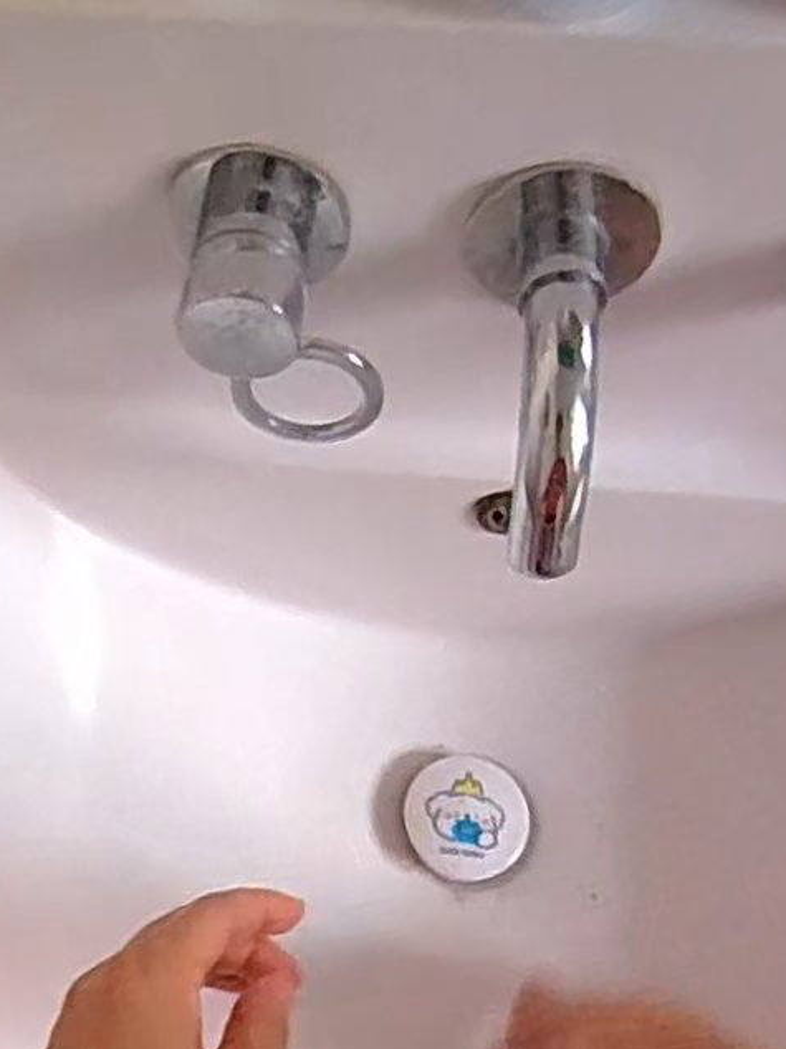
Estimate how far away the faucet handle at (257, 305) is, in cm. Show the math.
Edge pixels: (240, 144), (298, 441)
Real size ≈ 11.6 cm
Size in the image = sqrt((298 - 240)^2 + (441 - 144)^2) = 303 px
Focal length ≈ 1080 px
Distance = focal length * real size / size in the image = 1080 * 11.6 / 303 = 41.3 cm
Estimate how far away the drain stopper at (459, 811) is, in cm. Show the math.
Edge pixels: (402, 818), (531, 818)
Real size ≈ 6.6 cm
Size in the image = 531 - 402 = 129 px
Distance = focal length * real size / size in the image = 1080 * 6.6 / 129 = 55.3 cm
